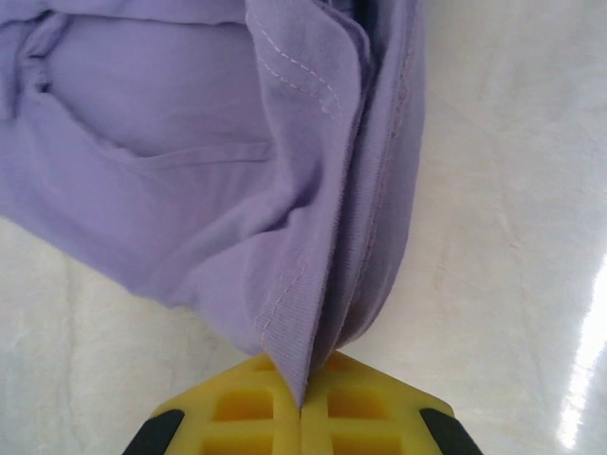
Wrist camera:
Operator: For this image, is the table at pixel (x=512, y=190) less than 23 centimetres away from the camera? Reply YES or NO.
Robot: YES
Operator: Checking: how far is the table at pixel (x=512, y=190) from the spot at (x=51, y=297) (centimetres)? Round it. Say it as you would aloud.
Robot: Thirty-five centimetres
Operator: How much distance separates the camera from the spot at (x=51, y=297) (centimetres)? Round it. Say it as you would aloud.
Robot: Thirty-one centimetres
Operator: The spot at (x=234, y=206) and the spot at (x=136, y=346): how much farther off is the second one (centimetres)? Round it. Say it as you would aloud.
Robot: Four centimetres
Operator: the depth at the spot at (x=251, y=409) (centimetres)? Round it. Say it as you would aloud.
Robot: Seven centimetres
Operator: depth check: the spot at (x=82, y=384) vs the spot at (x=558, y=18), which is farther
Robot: The spot at (x=82, y=384)
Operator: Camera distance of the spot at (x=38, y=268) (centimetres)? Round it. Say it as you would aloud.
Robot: Thirty-two centimetres
